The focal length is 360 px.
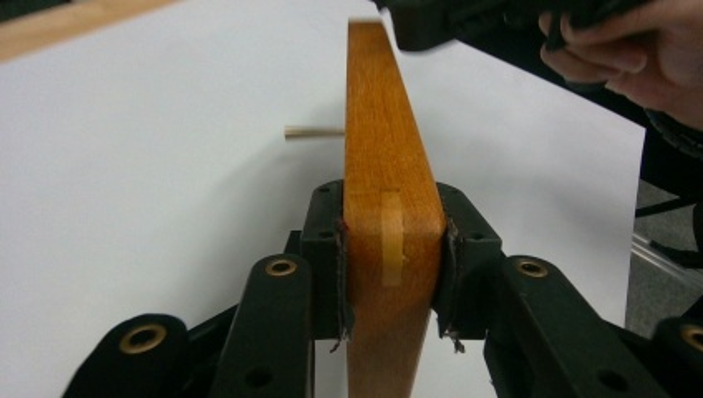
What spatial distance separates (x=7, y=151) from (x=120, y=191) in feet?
0.274

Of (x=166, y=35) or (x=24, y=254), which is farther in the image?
(x=166, y=35)

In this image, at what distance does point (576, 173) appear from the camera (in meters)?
0.330

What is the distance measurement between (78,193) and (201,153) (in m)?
0.080

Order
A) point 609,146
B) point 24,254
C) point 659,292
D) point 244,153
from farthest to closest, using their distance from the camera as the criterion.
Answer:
1. point 659,292
2. point 609,146
3. point 244,153
4. point 24,254

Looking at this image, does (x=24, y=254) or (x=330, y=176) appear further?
(x=330, y=176)

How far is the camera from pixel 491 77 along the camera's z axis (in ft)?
1.348

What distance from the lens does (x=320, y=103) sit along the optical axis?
1.077ft

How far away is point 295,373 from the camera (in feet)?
0.157

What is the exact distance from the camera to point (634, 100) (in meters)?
0.203

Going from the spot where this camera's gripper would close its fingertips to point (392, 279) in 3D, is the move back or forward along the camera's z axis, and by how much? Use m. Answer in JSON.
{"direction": "back", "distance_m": 0.030}

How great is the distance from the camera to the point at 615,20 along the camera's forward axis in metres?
0.143

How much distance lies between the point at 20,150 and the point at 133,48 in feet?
0.455

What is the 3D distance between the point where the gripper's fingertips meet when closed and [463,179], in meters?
0.207

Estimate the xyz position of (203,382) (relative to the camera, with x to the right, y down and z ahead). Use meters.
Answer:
(-0.025, 0.031, 0.060)

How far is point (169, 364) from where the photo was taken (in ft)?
0.171

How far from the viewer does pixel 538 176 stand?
319mm

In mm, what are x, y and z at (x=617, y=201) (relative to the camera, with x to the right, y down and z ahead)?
(235, 2, 316)

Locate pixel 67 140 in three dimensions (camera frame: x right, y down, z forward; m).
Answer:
(-0.203, -0.042, 0.255)

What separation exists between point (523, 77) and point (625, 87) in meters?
0.246

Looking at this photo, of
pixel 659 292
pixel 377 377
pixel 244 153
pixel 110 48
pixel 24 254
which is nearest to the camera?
pixel 377 377

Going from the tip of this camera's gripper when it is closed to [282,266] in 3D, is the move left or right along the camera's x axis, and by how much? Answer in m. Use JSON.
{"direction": "left", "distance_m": 0.024}

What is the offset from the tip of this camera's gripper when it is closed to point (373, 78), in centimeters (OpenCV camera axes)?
(0.0, -5.6, 4.9)

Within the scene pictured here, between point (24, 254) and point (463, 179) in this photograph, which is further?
point (463, 179)

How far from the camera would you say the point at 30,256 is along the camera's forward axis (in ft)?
0.663

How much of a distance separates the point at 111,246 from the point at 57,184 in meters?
0.064

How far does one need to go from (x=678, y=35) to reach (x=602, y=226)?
0.182m
